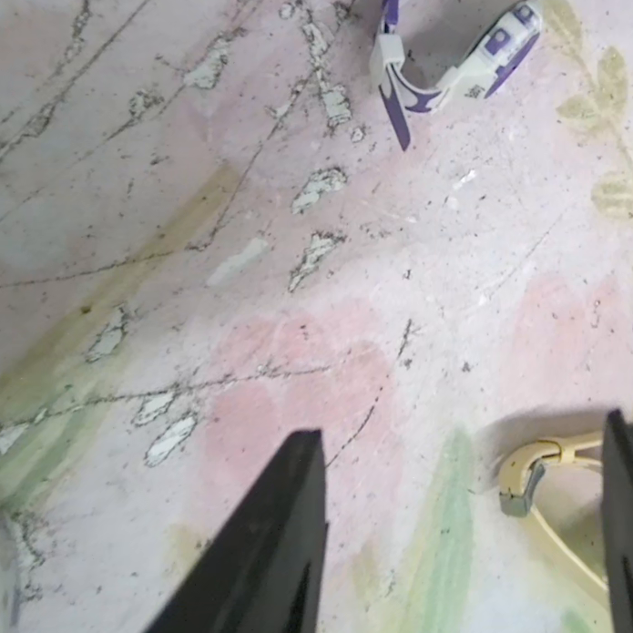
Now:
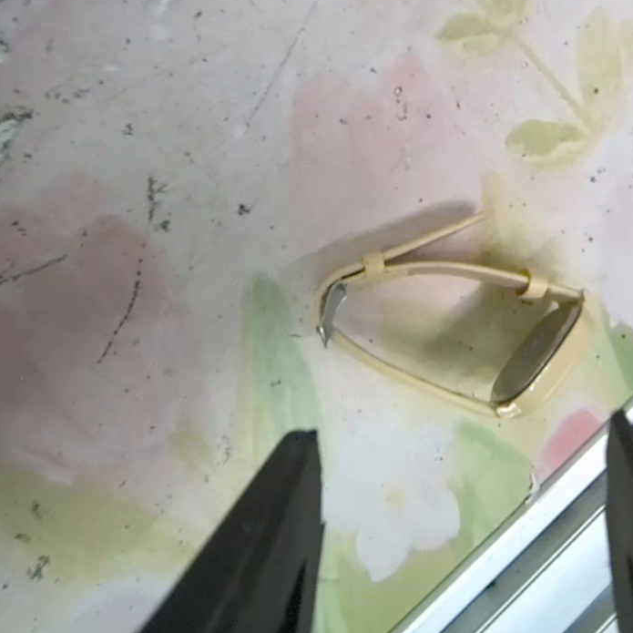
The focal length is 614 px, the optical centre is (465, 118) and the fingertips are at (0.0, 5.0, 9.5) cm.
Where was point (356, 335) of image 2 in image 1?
[533, 507]
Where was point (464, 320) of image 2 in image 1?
[595, 515]
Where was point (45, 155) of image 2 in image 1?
[344, 276]
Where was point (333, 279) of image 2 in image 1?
[535, 455]
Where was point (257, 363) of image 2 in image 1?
[437, 508]
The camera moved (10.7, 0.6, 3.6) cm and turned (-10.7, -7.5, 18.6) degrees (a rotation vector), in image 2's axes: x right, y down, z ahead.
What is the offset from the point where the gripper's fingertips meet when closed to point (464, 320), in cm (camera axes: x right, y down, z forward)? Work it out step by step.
Match in image 1: (595, 515)
Lens distortion: small
Without the rotation = (595, 515) rotated by (10.7, 7.5, -18.6) degrees = (764, 315)
Disparity in x = 764 - 464 = 300 px
Pixels from centre = 764 - 465 = 299 px
Depth = (focal length * move right - pixels from centre * move ahead) / disparity = (614 * 10.7 - 299 * 3.6) / 300 = (6569.8 - 1076.4) / 300 = 5493.4 / 300 = 18.3 cm
Right of the camera: about 0.0 cm
Down from the camera: about 5.6 cm
From the fingertips = (right, down, depth) - fingertips = (0.0, 5.6, 18.3) - (0.0, 5.0, 9.5) = (0.0, 0.6, 8.8) cm
Is that point where the fingertips would close? no
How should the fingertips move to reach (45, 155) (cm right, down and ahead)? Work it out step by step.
Match in image 1: (344, 276)
Lens distortion: small
Without the rotation = (344, 276) rotated by (10.7, 7.5, -18.6) degrees = (463, 175)
Disparity in x = 463 - 45 = 418 px
Pixels from centre = 463 - 465 = -2 px
Depth = (focal length * move right - pixels from centre * move ahead) / disparity = (614 * 10.7 - (-2) * 3.6) / 418 = (6569.8 - (-7.2)) / 418 = 6577 / 418 = 15.7 cm
Right of the camera = (x - centre x) * depth / focal length = (45 - 465) * 15.7 / 614 = -10.7 cm
Down from the camera = (y - centre y) * depth / focal length = (155 - 118) * 15.7 / 614 = 0.9 cm
From the fingertips = (right, down, depth) - fingertips = (-10.7, 0.9, 15.7) - (0.0, 5.0, 9.5) = (-10.7, -4.1, 6.2) cm
Is that point where the fingertips would close? no
